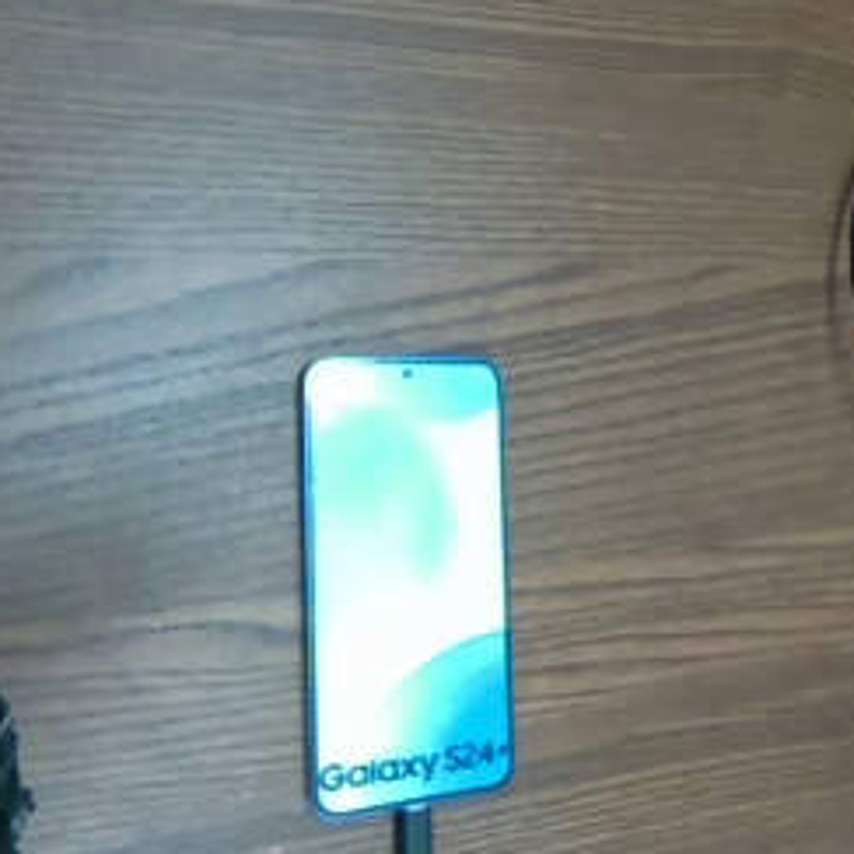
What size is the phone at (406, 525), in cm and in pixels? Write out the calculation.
Actual size: about 15.9 cm
Edge pixels: (403, 357), (412, 804)
Apparent size = sqrt((412 - 403)^2 + (804 - 357)^2) = 447 px
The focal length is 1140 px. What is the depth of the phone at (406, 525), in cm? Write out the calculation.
Depth = focal length * actual size / apparent size = 1140 * 15.9 / 447 = 40.6 cm
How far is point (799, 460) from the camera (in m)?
0.507
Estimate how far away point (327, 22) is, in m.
0.425
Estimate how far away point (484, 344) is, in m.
0.441
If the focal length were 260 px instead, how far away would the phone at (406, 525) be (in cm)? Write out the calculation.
Depth = focal length * actual size / apparent size = 260 * 15.9 / 447 = 9.2 cm
